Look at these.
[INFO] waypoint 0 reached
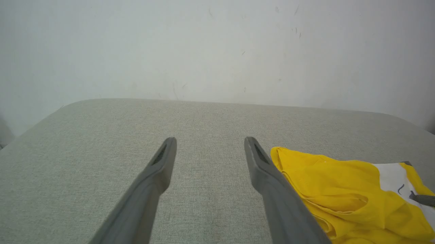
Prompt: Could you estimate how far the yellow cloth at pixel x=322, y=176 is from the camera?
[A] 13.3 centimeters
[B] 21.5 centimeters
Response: B

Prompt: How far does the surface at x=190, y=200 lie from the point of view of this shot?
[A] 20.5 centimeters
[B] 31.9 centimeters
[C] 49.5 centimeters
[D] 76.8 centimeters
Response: A

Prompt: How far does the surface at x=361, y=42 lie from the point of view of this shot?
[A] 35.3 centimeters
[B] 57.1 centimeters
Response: B

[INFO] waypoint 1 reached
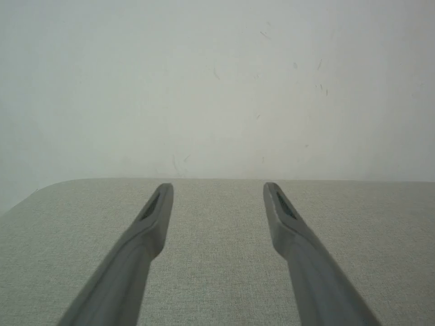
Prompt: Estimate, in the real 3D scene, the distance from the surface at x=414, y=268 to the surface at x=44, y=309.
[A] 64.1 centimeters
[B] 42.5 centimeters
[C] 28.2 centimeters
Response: B

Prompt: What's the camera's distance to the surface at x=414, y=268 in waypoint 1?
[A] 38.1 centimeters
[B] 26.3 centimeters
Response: B

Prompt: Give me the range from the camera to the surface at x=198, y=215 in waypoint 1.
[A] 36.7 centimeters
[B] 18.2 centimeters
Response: A

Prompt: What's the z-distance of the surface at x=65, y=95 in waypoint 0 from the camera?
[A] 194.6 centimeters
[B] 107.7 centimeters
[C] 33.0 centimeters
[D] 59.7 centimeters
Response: D

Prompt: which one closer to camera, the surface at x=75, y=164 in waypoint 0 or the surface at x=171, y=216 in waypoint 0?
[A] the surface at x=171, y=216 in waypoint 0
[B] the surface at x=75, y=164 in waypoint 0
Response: A

